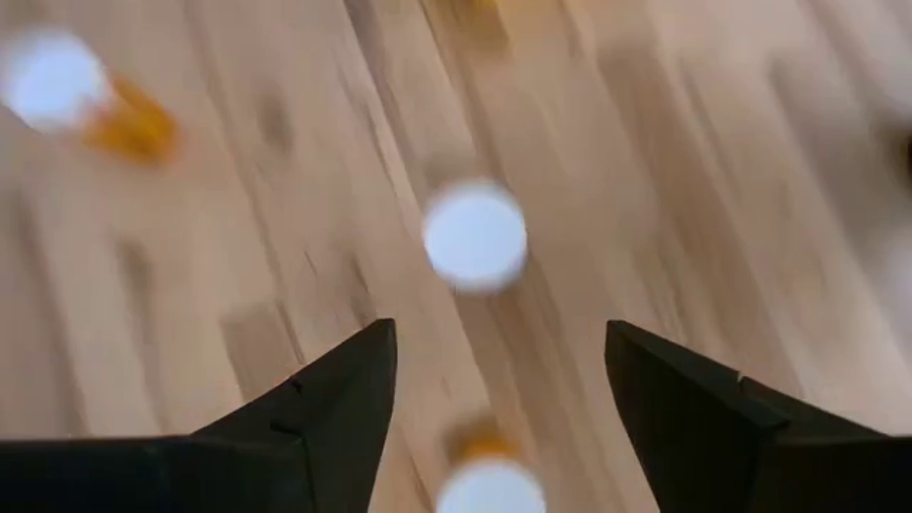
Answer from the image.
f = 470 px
<question>How far does the hand have to reach forward to get level with the round white cap at (x=54, y=80), in centimetres? Roughly is fine.</question>
<answer>~14 cm</answer>
<question>I need to point straight at the round white cap at (x=54, y=80). How much left/right, how much up/down, in centimetres? Roughly is fine.</question>
<answer>21 cm left, 6 cm up</answer>
